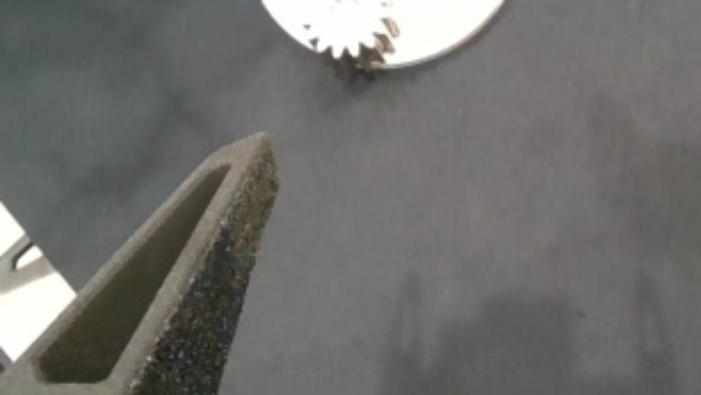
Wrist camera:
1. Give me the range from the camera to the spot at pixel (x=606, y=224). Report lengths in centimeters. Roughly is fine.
33 cm
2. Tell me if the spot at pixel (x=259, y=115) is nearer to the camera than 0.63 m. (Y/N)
Y
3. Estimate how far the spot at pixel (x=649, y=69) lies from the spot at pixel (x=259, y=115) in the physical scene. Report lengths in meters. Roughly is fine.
0.19 m
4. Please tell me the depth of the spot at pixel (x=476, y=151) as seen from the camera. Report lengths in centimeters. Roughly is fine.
35 cm
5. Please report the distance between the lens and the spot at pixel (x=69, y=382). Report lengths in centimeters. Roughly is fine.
9 cm
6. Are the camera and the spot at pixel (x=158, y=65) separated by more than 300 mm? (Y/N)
Y
